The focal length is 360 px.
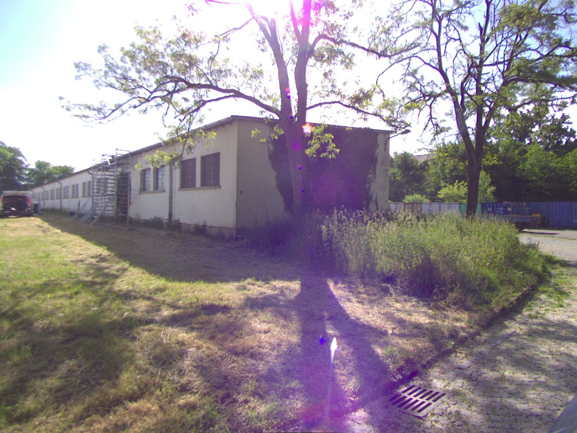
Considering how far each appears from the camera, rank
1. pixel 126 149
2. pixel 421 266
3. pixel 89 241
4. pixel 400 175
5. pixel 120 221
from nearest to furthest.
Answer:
pixel 421 266 → pixel 89 241 → pixel 126 149 → pixel 120 221 → pixel 400 175

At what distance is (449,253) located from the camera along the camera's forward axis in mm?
6756

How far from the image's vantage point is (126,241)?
13.0m

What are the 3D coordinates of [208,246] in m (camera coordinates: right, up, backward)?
(-2.65, -0.95, -11.98)

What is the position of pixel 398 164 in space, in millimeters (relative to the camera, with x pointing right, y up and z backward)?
(20724, 9430, -66545)

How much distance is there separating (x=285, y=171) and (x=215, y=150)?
9.91ft

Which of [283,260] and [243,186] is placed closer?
[283,260]

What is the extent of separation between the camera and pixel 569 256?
42.0ft

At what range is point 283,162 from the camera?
1483 cm

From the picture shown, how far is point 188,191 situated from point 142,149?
607cm

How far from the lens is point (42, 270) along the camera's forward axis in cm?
706

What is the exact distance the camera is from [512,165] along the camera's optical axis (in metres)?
56.7

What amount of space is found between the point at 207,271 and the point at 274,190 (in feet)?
25.3

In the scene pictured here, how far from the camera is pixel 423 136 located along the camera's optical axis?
63.1ft

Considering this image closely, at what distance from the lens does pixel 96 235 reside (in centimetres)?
1459

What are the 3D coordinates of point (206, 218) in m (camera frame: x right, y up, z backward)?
(-3.49, -0.08, -15.47)

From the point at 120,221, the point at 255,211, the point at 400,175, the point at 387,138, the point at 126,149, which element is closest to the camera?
the point at 255,211

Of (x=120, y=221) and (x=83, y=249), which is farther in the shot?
(x=120, y=221)

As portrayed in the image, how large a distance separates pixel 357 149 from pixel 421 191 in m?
49.1

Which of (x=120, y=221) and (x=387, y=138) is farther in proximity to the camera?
(x=120, y=221)

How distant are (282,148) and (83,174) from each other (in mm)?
28435

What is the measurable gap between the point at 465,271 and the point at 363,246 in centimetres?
213

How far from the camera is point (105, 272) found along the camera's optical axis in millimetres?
7152
